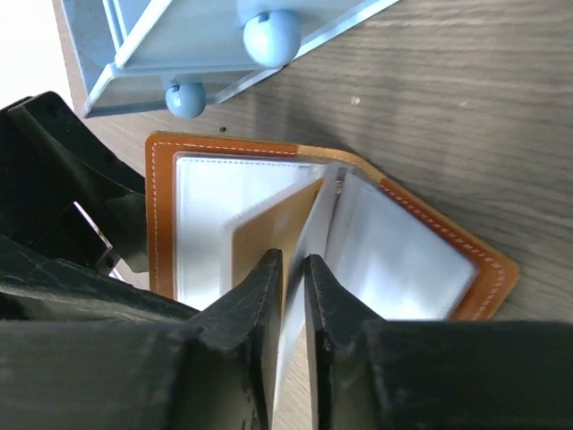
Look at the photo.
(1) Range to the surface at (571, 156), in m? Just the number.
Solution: 0.101
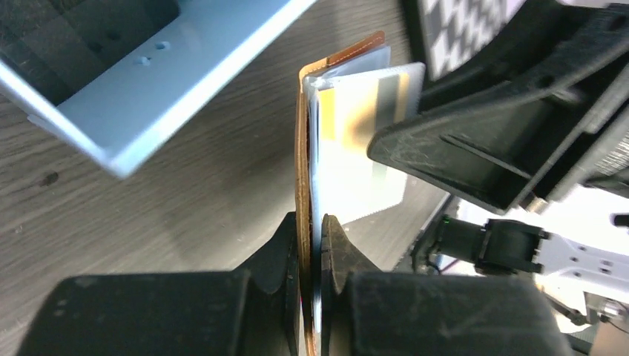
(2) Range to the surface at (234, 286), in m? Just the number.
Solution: 0.037
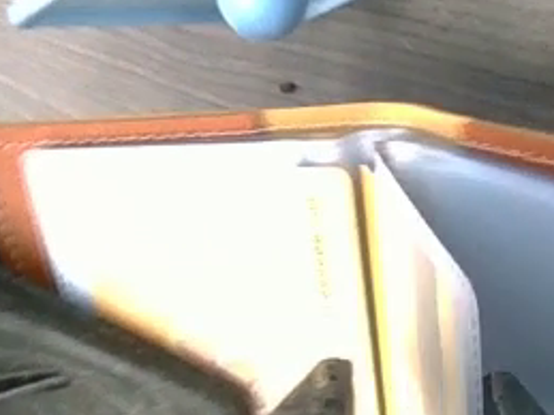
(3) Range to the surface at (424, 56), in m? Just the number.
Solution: 0.218
